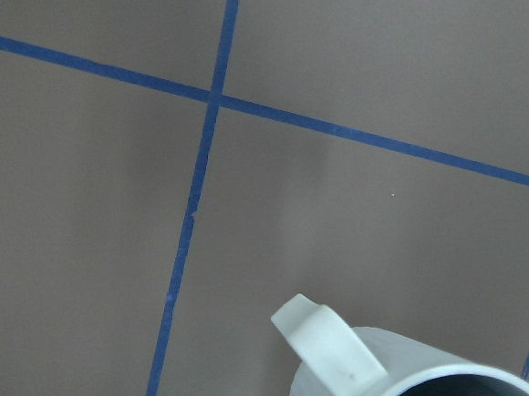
To keep a napkin apart from the cup at (x=368, y=381), which side of the photo, left or right, should it be placed on?
left
If the cup at (x=368, y=381) swapped spots with whatever lies at the centre of the frame, would the centre item head right or left?
right
